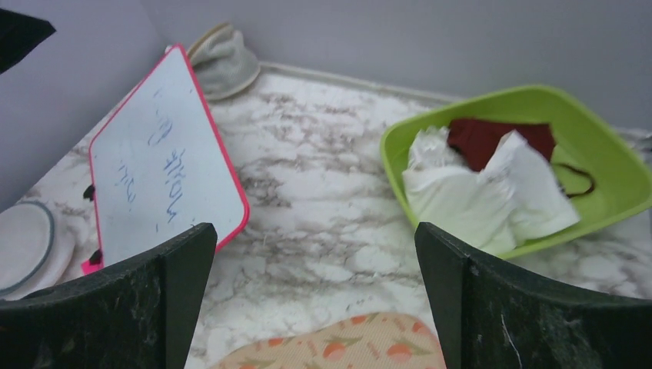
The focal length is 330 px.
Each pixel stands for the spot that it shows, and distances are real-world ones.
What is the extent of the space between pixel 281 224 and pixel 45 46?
627mm

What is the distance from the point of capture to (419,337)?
0.42 metres

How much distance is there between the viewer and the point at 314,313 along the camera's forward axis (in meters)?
0.49

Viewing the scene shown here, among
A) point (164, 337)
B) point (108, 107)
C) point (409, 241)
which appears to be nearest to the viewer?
point (164, 337)

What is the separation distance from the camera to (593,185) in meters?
0.54

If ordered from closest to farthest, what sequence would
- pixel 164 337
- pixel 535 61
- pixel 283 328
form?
pixel 164 337 → pixel 283 328 → pixel 535 61

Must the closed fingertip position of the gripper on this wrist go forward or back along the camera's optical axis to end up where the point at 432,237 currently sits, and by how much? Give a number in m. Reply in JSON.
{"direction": "back", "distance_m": 0.024}

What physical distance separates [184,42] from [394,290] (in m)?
0.85

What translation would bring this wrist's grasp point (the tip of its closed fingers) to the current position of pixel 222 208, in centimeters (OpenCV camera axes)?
(-13.0, 1.0, 28.0)

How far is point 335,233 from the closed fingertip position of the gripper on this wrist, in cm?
41.5

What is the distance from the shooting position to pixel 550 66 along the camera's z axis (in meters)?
0.59

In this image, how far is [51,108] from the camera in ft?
2.37

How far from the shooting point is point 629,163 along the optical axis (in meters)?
0.50

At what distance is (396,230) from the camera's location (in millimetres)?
551

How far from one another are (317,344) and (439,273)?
1.210 ft

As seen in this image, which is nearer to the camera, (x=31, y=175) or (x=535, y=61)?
(x=535, y=61)

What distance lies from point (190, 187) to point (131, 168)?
17.4 centimetres

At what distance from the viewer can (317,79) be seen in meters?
0.79

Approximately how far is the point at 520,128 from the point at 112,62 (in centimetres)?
92.4

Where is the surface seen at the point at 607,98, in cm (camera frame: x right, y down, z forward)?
(50.7, -16.2, 59.8)

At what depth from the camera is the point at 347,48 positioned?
72.3 centimetres

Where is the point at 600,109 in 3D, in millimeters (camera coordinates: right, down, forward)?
(510, -145, 619)

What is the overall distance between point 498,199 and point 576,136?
0.800ft

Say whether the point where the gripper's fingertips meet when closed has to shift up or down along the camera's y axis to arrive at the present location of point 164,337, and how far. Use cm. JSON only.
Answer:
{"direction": "down", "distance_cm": 2.8}

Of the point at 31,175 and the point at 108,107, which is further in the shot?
the point at 108,107

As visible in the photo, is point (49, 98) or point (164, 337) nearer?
point (164, 337)

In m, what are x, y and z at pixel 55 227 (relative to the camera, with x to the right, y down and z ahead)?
(-0.462, 0.069, 0.557)
